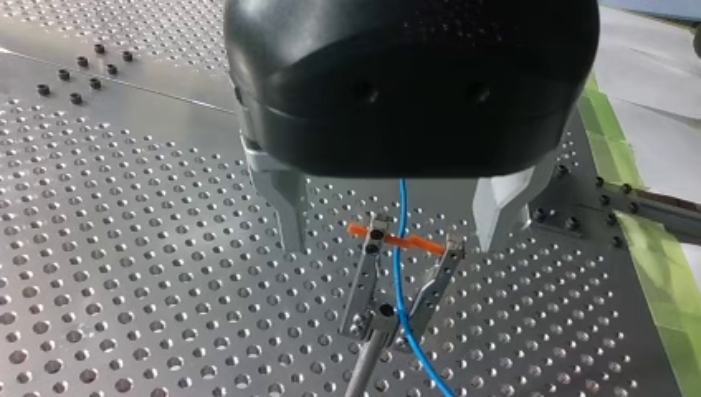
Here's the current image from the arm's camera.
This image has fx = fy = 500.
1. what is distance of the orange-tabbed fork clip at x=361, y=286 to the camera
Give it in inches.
roughly 7.3in
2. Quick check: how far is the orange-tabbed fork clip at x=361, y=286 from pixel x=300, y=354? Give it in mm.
roughly 143mm
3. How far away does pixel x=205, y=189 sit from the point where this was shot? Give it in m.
roughly 0.399m
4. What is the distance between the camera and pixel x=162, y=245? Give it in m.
roughly 0.351m
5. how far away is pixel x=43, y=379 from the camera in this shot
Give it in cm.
roughly 27.0cm
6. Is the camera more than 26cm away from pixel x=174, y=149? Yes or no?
yes
